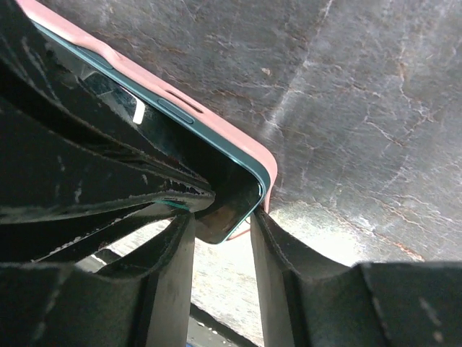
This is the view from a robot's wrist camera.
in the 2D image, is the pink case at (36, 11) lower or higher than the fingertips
higher
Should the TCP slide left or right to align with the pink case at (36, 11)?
left
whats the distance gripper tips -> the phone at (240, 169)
3.8 cm
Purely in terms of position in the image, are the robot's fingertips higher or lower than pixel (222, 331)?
higher
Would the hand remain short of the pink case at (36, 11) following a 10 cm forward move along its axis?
no
